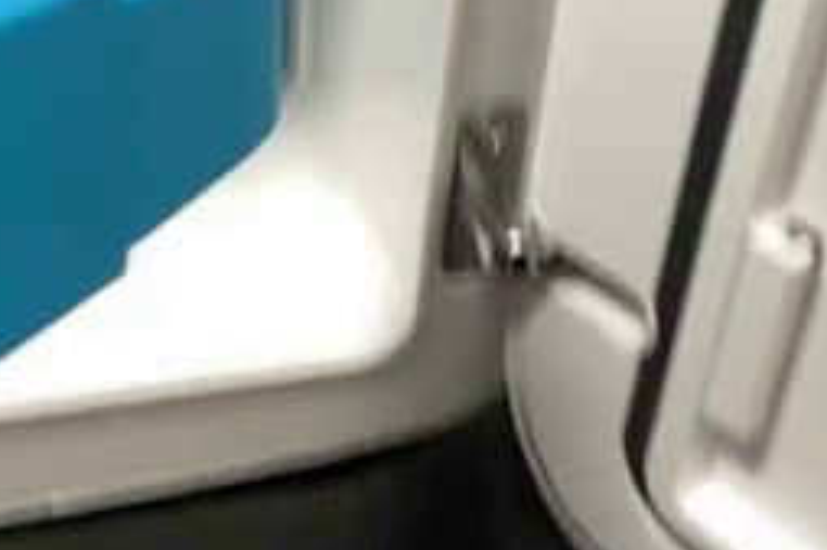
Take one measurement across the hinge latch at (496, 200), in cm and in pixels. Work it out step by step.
Physical span: about 2.8 cm
Endpoints: (496, 102), (496, 278)
Span in pixels = 278 - 102 = 176 px
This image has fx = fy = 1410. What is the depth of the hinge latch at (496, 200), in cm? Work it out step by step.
Distance = focal length * physical span / span in pixels = 1410 * 2.8 / 176 = 22.4 cm
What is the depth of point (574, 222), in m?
0.212
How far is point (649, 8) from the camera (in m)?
0.190
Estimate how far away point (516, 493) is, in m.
0.249
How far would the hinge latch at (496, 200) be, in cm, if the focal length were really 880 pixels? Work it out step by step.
Distance = focal length * physical span / span in pixels = 880 * 2.8 / 176 = 14.0 cm
